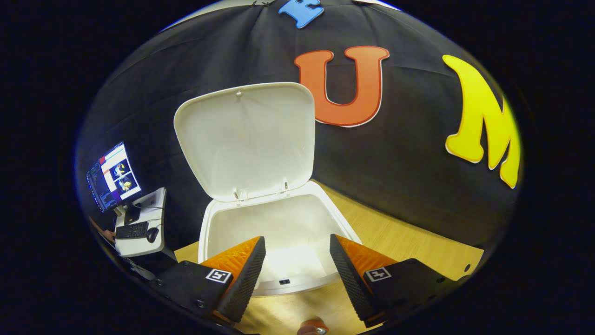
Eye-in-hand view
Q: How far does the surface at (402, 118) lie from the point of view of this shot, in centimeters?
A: Somewhere near 28.0 cm.
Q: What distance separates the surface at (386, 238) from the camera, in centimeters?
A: Its depth is about 38.7 cm.
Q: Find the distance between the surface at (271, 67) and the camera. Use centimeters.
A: Estimated at 52.0 cm.
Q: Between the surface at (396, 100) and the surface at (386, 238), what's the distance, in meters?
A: Estimated: 0.471 m.
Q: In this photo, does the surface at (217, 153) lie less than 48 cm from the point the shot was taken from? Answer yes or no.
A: Yes
